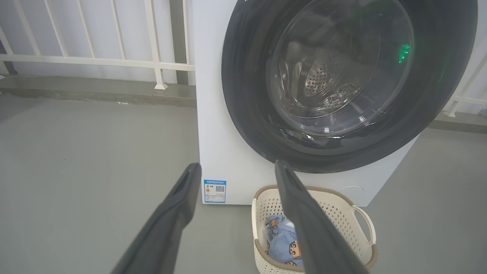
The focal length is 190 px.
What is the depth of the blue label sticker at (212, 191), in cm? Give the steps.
Physical size ≈ 5.9 cm
Endpoints: (204, 191), (225, 191)
Size in the image = 225 - 204 = 21 px
Distance = focal length × physical size / size in the image = 190 × 5.9 / 21 = 53.4 cm
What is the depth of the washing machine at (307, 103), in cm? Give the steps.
Physical size ≈ 50.1 cm
Endpoints: (197, 103), (446, 103)
Size in the image = 446 - 197 = 249 px
Distance = focal length × physical size / size in the image = 190 × 50.1 / 249 = 38.2 cm
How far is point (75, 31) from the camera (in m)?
0.839
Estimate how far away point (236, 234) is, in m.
0.524
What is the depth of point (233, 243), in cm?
50.2
